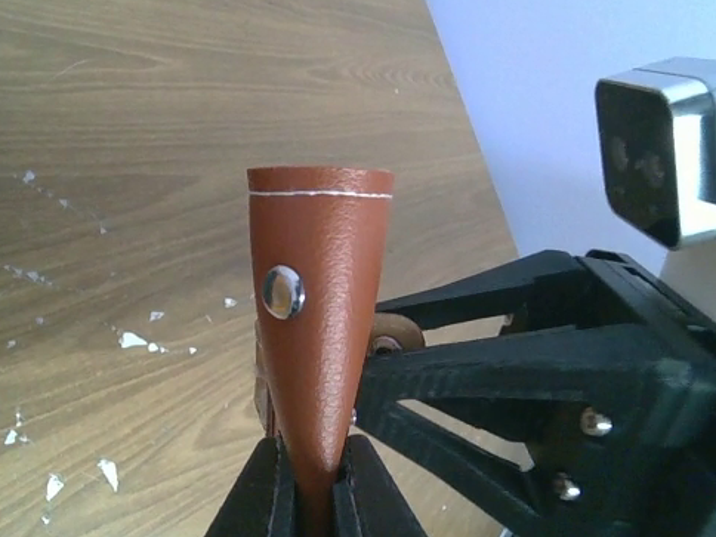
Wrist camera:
**Question:** What's the depth of the spot at pixel (234, 301) in this frame?
[1] 18.2 cm
[2] 32.3 cm
**Answer:** [2]

**Question:** I want the depth gap: how far behind the spot at pixel (70, 339) is the spot at pixel (437, 497)?
[1] 39.2 cm
[2] 18.7 cm
**Answer:** [2]

**Question:** Can you measure the spot at pixel (188, 333) to the spot at pixel (435, 454)?
[1] 17.3 cm
[2] 8.3 cm
**Answer:** [1]

**Question:** Which has the lower depth value, the spot at pixel (435, 454) or the spot at pixel (188, 333)?
[1] the spot at pixel (435, 454)
[2] the spot at pixel (188, 333)
**Answer:** [1]

**Question:** Give the depth of the spot at pixel (485, 409) relative to the camera.
[1] 38.2 cm
[2] 18.2 cm
[3] 80.2 cm
[4] 8.6 cm
**Answer:** [2]

**Question:** Q: distance between the spot at pixel (698, 117) and the spot at pixel (437, 497)?
[1] 77.6 cm
[2] 35.7 cm
[3] 16.4 cm
[4] 169.0 cm
**Answer:** [2]

**Question:** what depth is the spot at pixel (698, 117) at
[1] 24.2 cm
[2] 13.5 cm
[3] 77.3 cm
[4] 43.3 cm
**Answer:** [2]

